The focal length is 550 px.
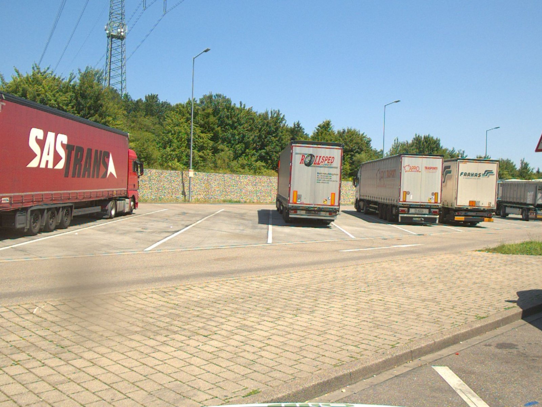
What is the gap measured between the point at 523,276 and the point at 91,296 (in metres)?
7.86

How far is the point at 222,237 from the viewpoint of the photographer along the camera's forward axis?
20.0 m

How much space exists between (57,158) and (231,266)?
10.2 metres

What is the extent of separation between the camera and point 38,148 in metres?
17.5

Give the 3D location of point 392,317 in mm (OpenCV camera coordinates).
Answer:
(1456, 1307, 6532)

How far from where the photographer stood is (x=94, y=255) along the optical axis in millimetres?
14132

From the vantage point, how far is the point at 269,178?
5611 centimetres

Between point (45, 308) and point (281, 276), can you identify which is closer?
point (45, 308)

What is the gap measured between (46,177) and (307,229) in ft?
38.9

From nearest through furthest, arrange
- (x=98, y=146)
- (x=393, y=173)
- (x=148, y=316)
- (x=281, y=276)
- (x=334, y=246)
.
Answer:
(x=148, y=316)
(x=281, y=276)
(x=334, y=246)
(x=98, y=146)
(x=393, y=173)

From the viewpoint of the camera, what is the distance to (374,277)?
9777mm

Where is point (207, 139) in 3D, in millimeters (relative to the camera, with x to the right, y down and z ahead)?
(-6241, -5952, 53549)

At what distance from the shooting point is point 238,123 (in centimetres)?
5748

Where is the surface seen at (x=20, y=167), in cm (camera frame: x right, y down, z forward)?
(-743, -101, 1641)

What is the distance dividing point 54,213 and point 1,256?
6.11 metres

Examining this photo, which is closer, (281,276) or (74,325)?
(74,325)

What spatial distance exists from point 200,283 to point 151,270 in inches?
113

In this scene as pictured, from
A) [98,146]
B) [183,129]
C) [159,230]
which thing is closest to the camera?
[159,230]

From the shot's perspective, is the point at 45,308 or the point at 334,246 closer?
the point at 45,308

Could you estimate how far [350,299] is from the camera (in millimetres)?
7795

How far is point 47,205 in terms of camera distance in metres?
18.5

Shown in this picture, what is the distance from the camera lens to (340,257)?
1390 cm

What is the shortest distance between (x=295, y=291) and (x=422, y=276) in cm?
303
